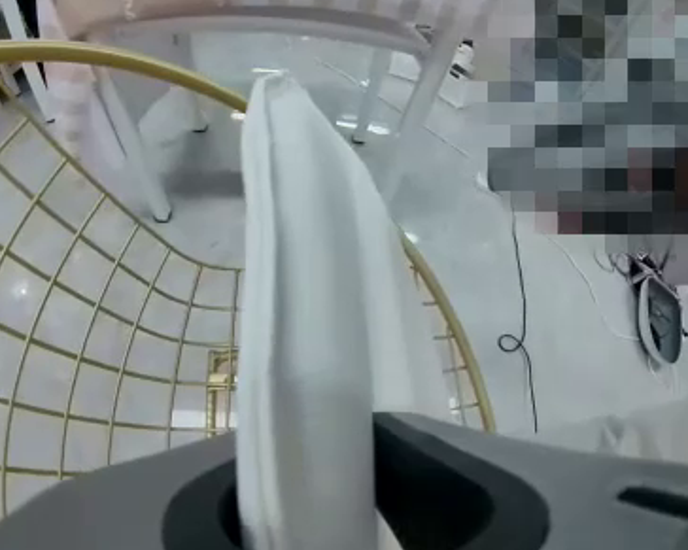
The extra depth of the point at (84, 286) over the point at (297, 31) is 0.23 m.
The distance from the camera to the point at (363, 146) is 1.22 m.
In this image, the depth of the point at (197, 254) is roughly 0.80 m.
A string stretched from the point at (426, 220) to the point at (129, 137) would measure 0.96 m.
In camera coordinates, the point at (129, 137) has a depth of 0.56 m.
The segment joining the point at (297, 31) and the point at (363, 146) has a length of 0.78 m.
